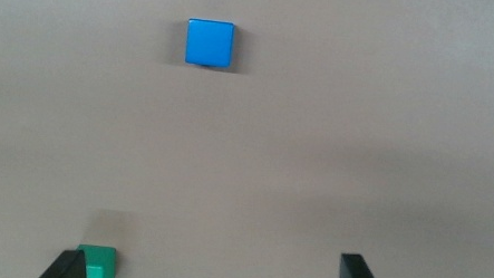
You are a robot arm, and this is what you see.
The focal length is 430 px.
In standard image coordinates, where y grows downward, which of the green cube at 100,258 or the blue block at 210,40 has the smaller y value?
=> The blue block
Suppose the green cube at 100,258 stays put and the blue block at 210,40 is blown away from it. Would the blue block at 210,40 drift to the right in the photo?
=> Yes
With left and right reversed by mistake, which of the green cube at 100,258 or the blue block at 210,40 would be picked as 'the one on the right'?
=> The green cube
